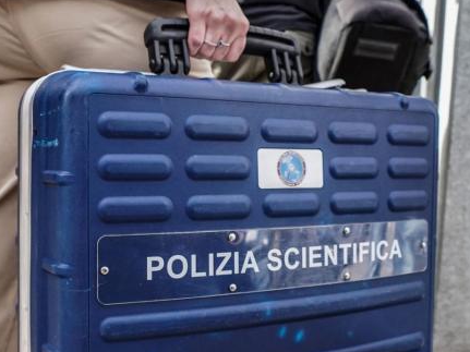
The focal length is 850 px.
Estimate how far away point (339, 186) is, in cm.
113.3
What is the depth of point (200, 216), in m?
1.034
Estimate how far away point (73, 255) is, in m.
0.985
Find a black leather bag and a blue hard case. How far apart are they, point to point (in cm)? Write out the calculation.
Black leather bag: at (365, 9), depth ≈ 145.7 cm
Blue hard case: at (189, 250), depth ≈ 103.0 cm
Difference across the image ≈ 49.2 cm
Depth difference = 145.7 − 103.0 = 42.7 cm
Total distance = √(difference across the image² + depth difference²) = √(49.2² + 42.7²) = 65.1 cm
